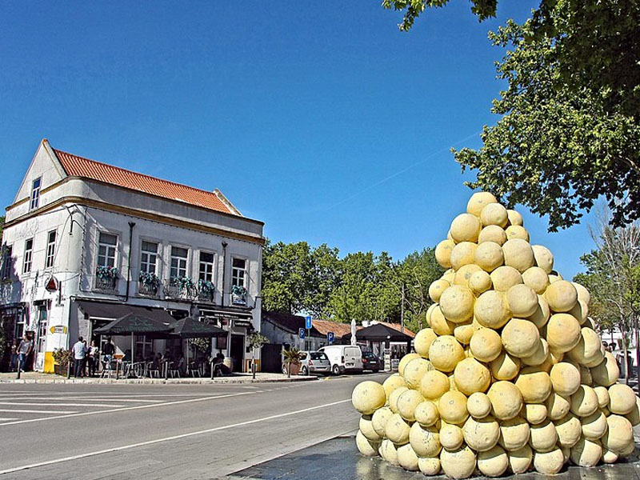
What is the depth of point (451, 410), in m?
5.312
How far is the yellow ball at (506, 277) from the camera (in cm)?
563.7
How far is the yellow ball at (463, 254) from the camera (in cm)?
609.8
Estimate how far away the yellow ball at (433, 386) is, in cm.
554.7
